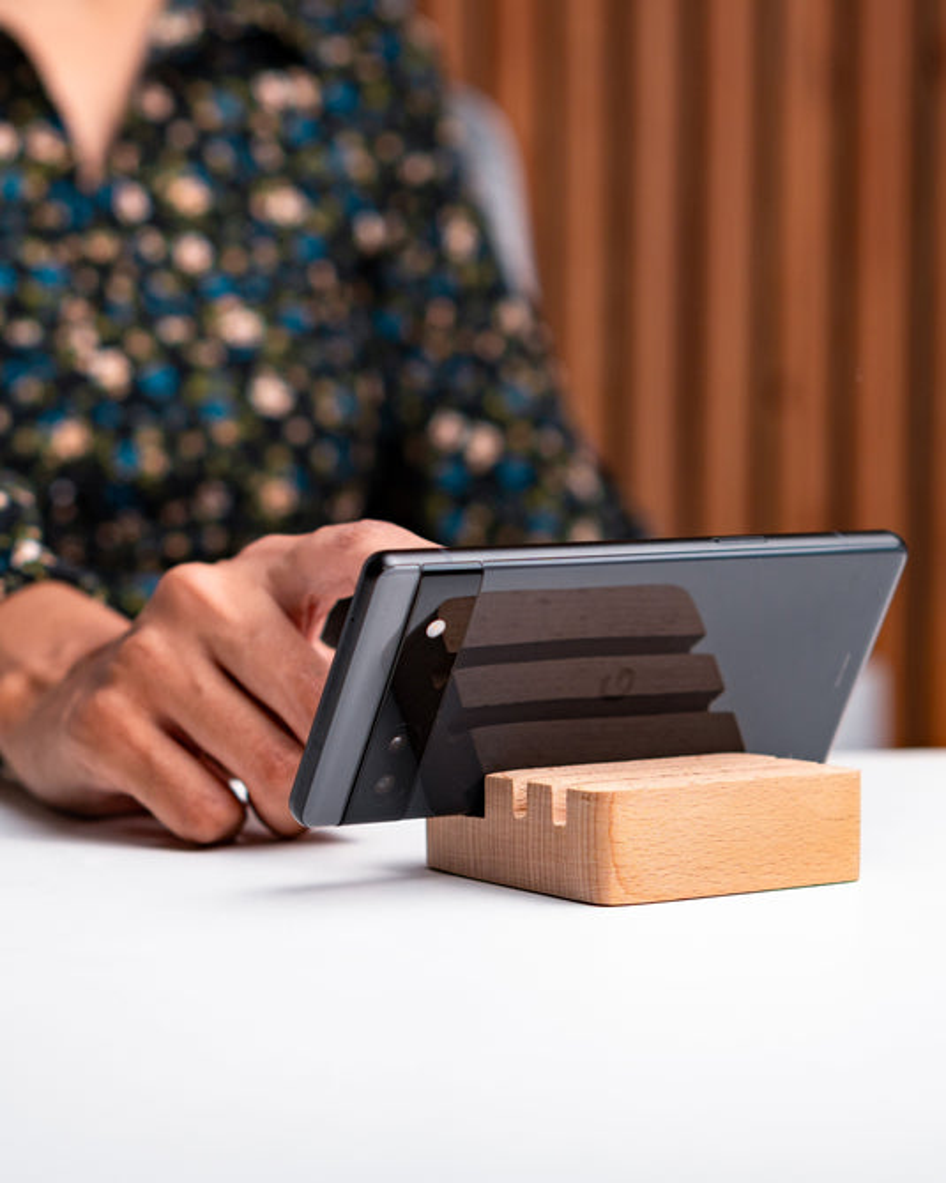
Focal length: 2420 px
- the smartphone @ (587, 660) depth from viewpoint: 551 mm
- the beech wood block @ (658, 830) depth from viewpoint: 521 mm
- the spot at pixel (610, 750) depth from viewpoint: 563 mm
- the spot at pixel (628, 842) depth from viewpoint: 518 mm
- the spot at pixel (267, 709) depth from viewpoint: 608 mm
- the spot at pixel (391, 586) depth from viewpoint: 510 mm
